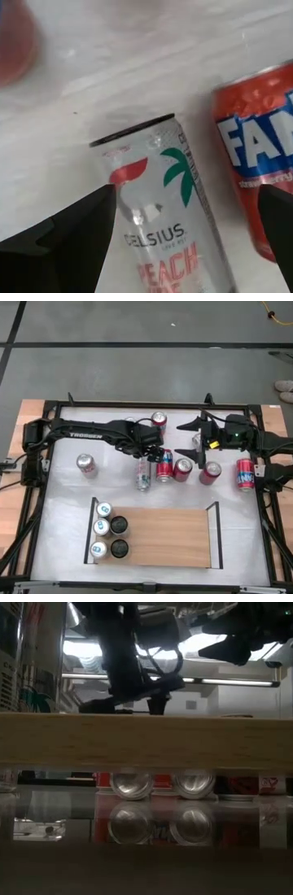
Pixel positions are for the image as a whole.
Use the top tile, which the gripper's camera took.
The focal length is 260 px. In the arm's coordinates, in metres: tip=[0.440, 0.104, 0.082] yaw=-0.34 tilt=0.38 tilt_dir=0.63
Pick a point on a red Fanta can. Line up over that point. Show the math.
Red Fanta can: pixel (281, 163)
Where the gripper would land: (169, 184)
Offset right in the picture ≈ 0.061 m
Offset up in the picture ≈ 0.010 m
Picture right, in the arm's axes = (cos(yaw), sin(yaw)) = (cos(-0.34), sin(-0.34)) = (0.943, -0.333)
Picture up, in the arm's axes = (-sin(yaw), cos(yaw)) = (0.333, 0.943)
Move = offset right × picture right + offset up × picture up = 0.061 × (0.943, -0.333) + 0.010 × (0.333, 0.943) = (0.061, -0.011) m
Target = tip + move = (0.440, 0.104) + (0.061, -0.011) = (0.501, 0.093) m
Distance to move = √(0.061² + (-0.011)²) = 0.062 m
Lined up before moving (within 0.02 m)? 0.062 ≥ 0.02, so no
